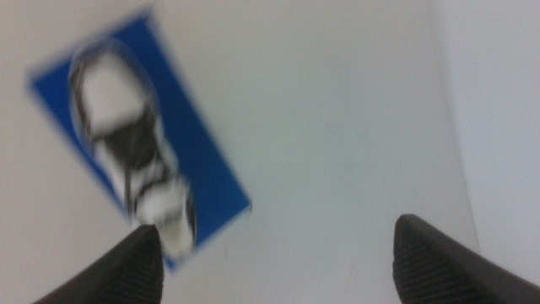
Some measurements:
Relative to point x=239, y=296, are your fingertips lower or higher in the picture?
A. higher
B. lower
A.

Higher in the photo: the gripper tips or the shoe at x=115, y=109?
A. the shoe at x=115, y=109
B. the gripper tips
A.

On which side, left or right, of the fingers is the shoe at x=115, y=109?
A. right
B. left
B.

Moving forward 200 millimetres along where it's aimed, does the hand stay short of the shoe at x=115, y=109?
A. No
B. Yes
A.

